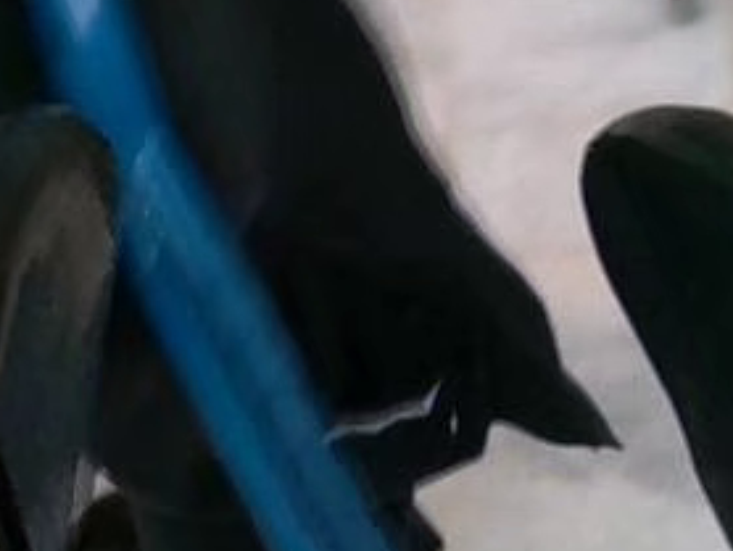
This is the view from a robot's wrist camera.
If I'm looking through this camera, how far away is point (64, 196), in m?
0.080
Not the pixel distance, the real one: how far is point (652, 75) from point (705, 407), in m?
0.858
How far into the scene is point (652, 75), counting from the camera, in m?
0.901
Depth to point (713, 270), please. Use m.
0.084
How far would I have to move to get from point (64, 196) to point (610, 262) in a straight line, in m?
0.052
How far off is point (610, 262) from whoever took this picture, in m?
0.103
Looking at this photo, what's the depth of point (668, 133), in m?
0.093
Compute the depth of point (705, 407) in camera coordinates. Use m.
0.086
